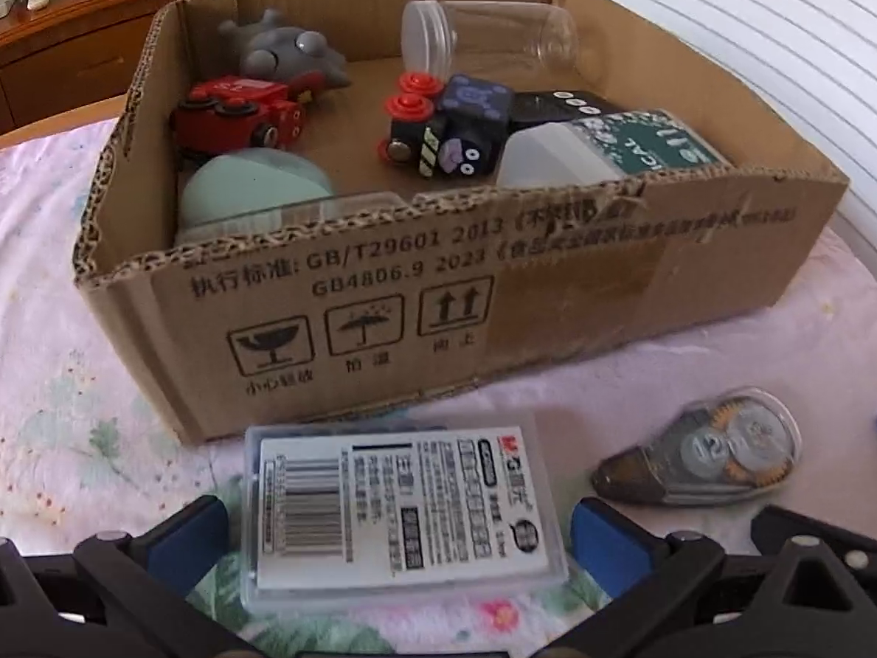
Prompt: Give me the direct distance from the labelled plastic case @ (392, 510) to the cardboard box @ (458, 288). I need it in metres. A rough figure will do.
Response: 0.06 m.

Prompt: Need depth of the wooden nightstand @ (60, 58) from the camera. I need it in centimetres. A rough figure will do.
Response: 73 cm.

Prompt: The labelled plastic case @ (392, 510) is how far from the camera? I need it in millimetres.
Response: 145 mm.

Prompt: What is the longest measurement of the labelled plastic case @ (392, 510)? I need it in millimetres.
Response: 86 mm.

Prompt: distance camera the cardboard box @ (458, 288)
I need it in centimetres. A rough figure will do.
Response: 14 cm.

